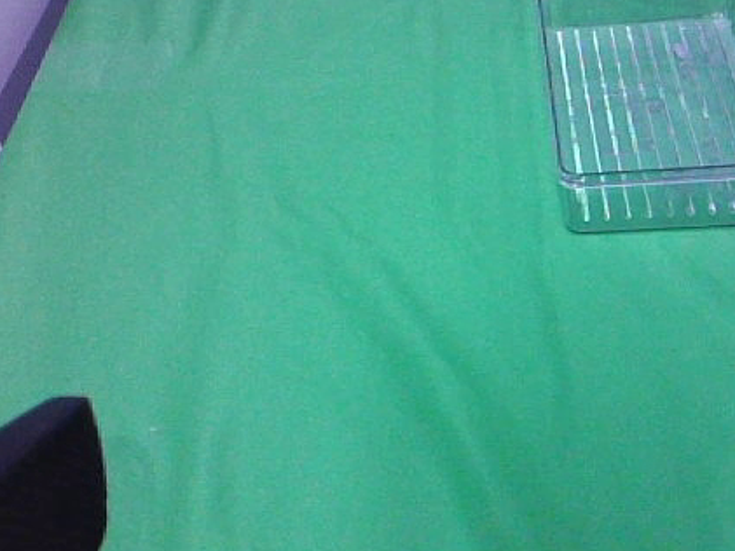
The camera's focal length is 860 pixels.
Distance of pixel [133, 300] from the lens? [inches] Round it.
Around 18 in.
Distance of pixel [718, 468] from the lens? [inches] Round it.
Around 14 in.
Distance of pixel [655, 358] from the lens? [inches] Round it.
Around 16 in.
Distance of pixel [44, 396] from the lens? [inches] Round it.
Around 17 in.
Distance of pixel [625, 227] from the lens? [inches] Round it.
Around 18 in.
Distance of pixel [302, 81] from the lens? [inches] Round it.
Around 22 in.
